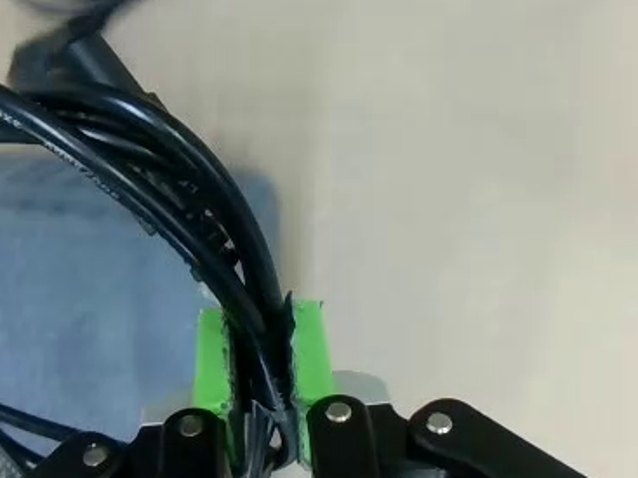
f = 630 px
Work out how far the surface at (207, 221) is from the camera's viewpoint. Tell me briefly.
Approximately 13.5 cm.
what is distance of the surface at (358, 40) to the camera
Tell me briefly.
It's about 31.9 cm away.
How far is the surface at (68, 247) from where the picture was taken? Tell me briefly.
About 36.4 cm.
What's the range from the camera to the surface at (531, 75)? Tell me briefly.
I'd estimate 32.1 cm.
